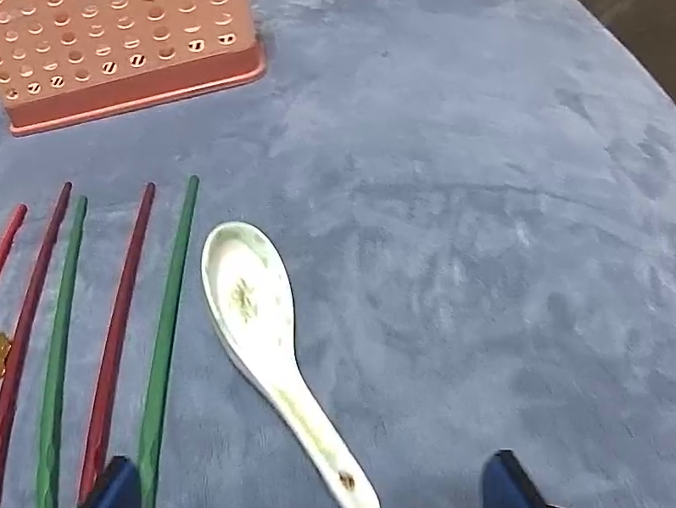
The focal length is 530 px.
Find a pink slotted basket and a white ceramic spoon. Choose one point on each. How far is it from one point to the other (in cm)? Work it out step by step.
Pink slotted basket: at (105, 3), depth ≈ 24.3 cm
White ceramic spoon: at (247, 287), depth ≈ 19.2 cm
Gap in the image plane ≈ 19.6 cm
Depth gap = 24.3 − 19.2 = 5.1 cm
Distance = √(gap in the image plane² + depth gap²) = √(19.6² + 5.1²) = 20.3 cm
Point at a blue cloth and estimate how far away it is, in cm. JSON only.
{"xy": [524, 260], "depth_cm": 20.8}
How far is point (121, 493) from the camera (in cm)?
9.9
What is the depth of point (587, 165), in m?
0.241
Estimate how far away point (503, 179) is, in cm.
23.8
